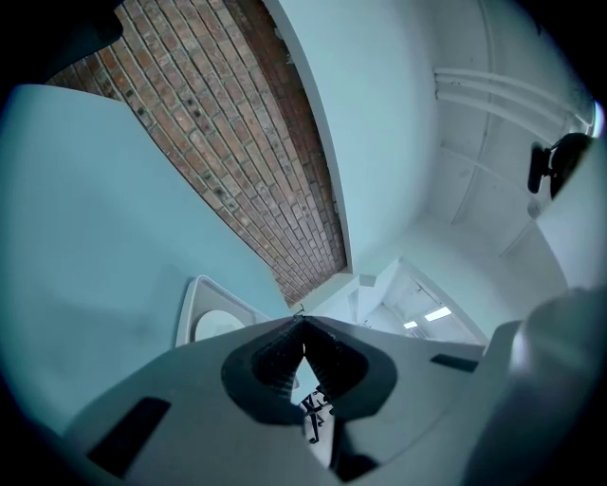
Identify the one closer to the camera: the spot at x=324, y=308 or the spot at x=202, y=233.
the spot at x=202, y=233
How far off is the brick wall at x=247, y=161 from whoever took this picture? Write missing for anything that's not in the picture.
approximately 624 millimetres
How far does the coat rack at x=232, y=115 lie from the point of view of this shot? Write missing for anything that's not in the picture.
missing
